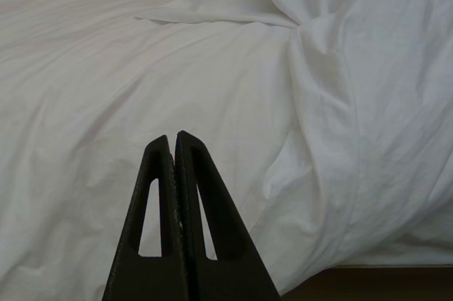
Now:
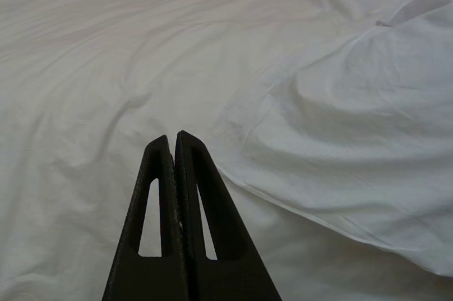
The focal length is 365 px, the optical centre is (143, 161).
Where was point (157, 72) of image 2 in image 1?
[155, 70]
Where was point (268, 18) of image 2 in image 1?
[267, 17]
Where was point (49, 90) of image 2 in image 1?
[48, 88]
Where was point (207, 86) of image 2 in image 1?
[205, 84]
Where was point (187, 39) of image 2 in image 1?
[186, 37]
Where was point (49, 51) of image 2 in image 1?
[48, 49]
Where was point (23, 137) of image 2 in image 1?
[21, 135]
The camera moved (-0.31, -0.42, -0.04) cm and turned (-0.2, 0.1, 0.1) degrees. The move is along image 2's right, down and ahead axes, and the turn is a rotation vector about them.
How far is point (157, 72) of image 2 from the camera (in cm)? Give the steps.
In image 1: (155, 70)
Lens distortion: small
Corrected for the turn = (155, 70) rotated by (0.2, -0.1, -0.1) degrees = (154, 69)
Shift in x = 154 - 157 = -3 px, too small to triangulate
Estimated depth ~ 47.1 cm
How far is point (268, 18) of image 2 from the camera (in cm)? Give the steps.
In image 1: (267, 17)
Lens distortion: small
Corrected for the turn = (267, 17) rotated by (0.2, -0.1, -0.1) degrees = (266, 15)
Shift in y = 15 - 18 = -3 px, too small to triangulate
Estimated depth ~ 53.4 cm
